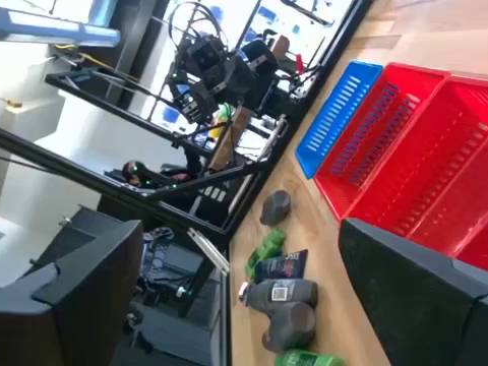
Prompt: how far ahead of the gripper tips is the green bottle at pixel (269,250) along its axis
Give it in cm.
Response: 37.2 centimetres

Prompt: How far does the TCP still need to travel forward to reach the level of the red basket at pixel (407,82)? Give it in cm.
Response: 26.0 centimetres

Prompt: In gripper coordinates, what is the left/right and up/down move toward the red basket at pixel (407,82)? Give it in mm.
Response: 187 millimetres to the right, 32 millimetres up

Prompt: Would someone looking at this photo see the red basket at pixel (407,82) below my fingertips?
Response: no

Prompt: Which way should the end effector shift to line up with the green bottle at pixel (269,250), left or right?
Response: right

